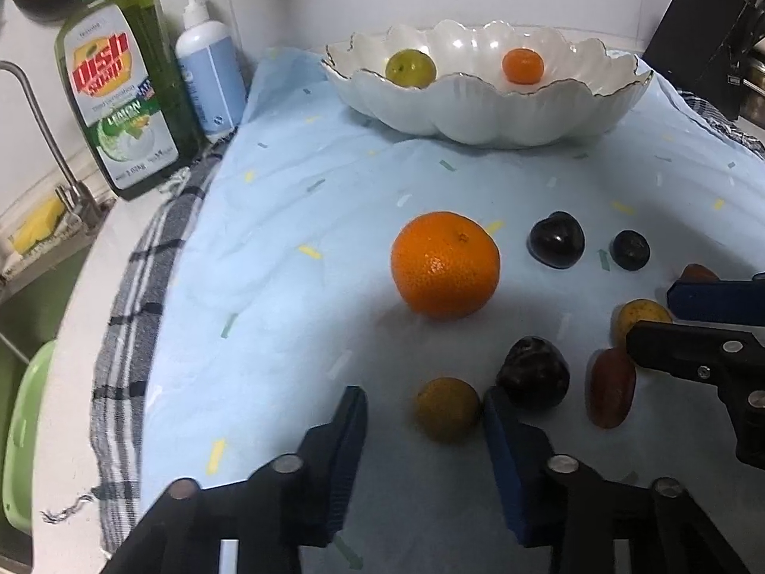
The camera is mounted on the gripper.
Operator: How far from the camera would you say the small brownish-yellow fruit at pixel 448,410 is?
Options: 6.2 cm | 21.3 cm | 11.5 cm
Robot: 11.5 cm
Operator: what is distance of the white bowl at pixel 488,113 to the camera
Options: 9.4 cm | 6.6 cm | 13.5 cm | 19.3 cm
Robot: 19.3 cm
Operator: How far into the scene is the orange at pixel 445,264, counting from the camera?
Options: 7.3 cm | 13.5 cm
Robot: 13.5 cm
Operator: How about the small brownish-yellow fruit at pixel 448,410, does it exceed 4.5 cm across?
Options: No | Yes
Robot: No
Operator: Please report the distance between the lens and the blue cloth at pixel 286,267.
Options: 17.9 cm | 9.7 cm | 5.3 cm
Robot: 17.9 cm
